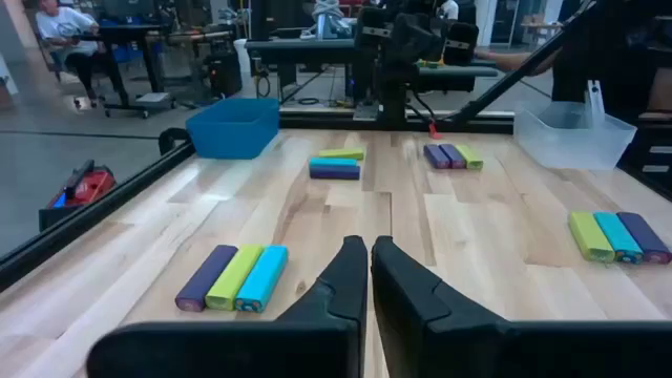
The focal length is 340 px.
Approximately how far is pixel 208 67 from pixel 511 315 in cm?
456.6

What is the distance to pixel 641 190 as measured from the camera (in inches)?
18.42

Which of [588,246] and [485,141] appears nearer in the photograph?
[588,246]

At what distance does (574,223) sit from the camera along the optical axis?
37.8 cm

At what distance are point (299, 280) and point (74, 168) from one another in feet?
10.16

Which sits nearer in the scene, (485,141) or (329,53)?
(485,141)

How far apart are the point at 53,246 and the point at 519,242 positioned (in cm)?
50.8

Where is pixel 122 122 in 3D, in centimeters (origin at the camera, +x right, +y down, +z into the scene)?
(-237.6, -76.8, 369.6)

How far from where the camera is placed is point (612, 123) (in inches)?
22.17

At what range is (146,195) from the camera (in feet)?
1.58

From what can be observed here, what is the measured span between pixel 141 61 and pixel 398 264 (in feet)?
17.64

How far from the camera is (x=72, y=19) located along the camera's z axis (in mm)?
3638

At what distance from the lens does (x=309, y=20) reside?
4.036 ft

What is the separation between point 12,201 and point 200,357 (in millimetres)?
3021

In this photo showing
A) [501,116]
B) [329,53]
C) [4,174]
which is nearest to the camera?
[501,116]

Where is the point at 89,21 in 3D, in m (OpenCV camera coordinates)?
(-2.703, -1.853, 3.646)

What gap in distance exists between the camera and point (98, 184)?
1.56m

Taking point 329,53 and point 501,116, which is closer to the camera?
point 501,116

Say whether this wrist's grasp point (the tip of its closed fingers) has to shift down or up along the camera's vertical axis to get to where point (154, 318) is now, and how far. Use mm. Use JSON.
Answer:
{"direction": "down", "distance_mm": 88}

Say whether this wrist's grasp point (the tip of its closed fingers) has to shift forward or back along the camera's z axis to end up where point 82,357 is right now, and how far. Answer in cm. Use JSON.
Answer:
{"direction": "forward", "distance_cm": 14.4}

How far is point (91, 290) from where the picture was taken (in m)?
0.32

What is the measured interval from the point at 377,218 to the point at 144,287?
0.845 feet

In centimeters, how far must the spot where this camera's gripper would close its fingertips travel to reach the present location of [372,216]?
31.5

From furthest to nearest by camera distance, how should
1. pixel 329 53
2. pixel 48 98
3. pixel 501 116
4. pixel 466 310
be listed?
pixel 48 98 → pixel 329 53 → pixel 501 116 → pixel 466 310

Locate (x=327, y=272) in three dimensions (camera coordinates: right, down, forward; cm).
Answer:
(-0.3, 1.9, 7.9)

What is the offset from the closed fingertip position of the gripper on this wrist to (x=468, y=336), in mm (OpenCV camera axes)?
(7, 0, -66)

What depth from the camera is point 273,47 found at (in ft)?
3.54
